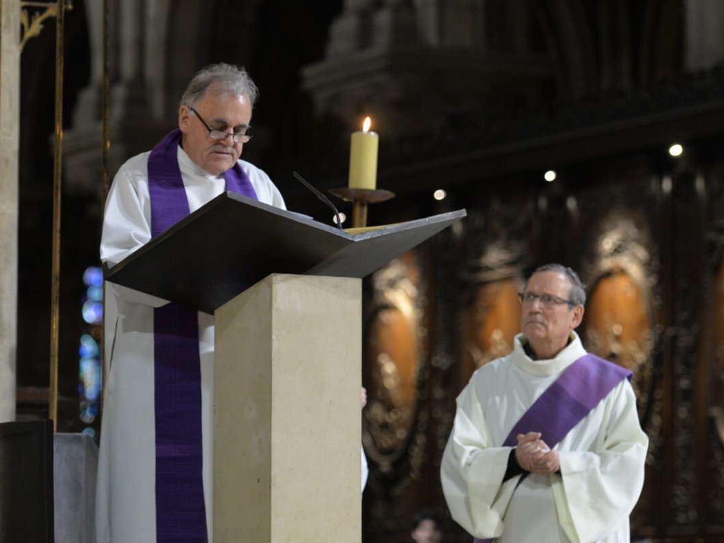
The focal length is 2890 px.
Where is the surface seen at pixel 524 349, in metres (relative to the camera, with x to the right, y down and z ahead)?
(0.59, 0.28, 10.41)

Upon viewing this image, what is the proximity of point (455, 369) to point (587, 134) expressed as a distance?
10.5 ft

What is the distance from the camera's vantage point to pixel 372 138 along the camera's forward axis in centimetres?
874

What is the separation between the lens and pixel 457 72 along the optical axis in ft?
80.9

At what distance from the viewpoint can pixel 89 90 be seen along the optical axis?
1219 inches

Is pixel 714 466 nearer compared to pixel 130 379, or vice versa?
pixel 130 379

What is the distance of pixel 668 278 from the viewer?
19919 millimetres

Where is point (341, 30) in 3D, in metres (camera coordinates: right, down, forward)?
(-0.18, -2.09, 25.07)

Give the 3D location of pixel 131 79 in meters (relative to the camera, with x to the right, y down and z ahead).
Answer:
(-2.40, -1.99, 30.06)

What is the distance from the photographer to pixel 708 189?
64.2 feet

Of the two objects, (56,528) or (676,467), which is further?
(676,467)

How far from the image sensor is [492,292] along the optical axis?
23154mm

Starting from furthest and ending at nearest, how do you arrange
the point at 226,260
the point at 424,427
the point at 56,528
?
the point at 424,427, the point at 56,528, the point at 226,260

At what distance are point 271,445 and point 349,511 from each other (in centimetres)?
33

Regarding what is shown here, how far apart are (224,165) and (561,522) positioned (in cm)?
241

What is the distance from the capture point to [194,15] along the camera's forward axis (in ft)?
101

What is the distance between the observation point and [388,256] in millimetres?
6915

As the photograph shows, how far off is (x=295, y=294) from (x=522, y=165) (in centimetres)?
1593

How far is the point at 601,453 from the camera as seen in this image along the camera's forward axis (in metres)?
9.74

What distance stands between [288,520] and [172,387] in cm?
130

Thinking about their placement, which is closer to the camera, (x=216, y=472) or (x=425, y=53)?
(x=216, y=472)

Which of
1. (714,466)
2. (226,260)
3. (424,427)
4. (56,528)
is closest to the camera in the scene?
(226,260)

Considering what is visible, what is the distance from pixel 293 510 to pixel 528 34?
2933cm
